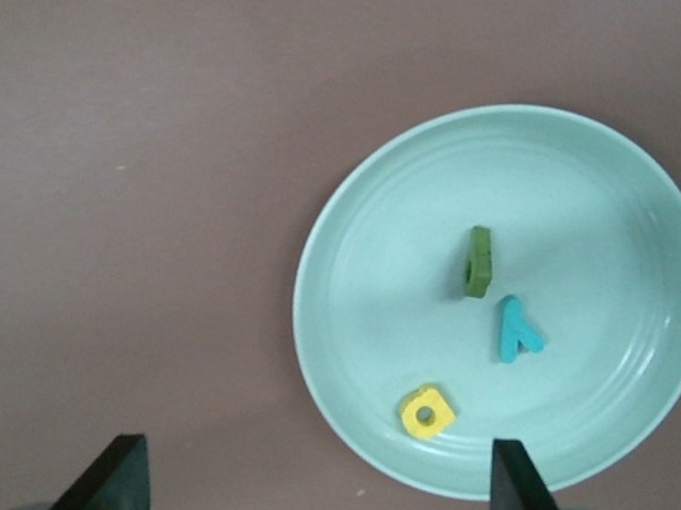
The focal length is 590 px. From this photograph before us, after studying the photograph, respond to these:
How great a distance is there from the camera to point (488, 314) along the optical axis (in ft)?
0.979

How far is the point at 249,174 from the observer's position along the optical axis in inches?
11.38

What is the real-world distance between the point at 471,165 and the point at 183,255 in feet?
0.495

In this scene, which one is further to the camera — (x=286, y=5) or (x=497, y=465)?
(x=286, y=5)

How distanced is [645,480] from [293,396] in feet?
0.665

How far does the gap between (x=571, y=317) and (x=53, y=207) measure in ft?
0.882

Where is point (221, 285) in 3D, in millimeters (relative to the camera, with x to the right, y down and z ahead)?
(-61, 16, 304)

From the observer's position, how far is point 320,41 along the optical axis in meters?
0.273

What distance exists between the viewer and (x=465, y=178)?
280mm

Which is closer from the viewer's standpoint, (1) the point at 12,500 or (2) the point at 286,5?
(2) the point at 286,5

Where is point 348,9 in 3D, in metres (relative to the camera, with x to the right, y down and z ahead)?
(0.004, -0.114, 0.269)

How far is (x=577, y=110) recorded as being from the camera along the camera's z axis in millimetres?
276

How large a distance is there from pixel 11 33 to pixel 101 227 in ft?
0.326

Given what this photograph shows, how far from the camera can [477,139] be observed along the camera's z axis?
26.9 cm

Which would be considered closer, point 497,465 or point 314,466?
point 497,465

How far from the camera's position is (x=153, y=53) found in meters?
0.277

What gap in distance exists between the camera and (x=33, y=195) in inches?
11.64
